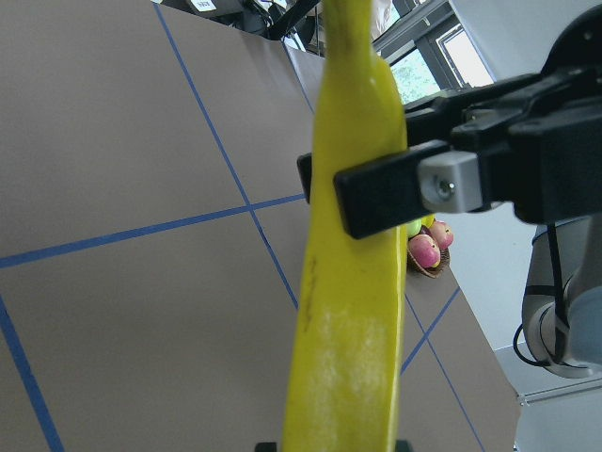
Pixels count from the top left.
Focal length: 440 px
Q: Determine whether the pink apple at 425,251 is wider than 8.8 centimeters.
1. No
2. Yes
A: 1
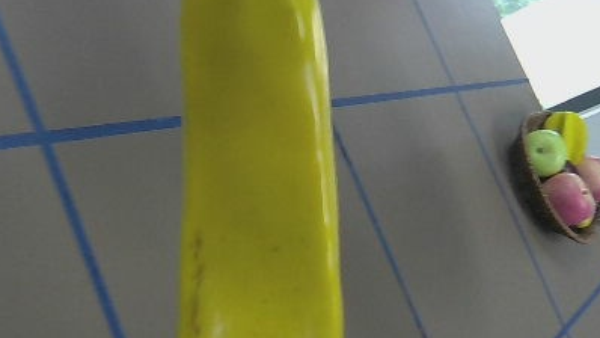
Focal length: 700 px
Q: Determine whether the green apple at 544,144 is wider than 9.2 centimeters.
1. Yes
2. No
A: 2
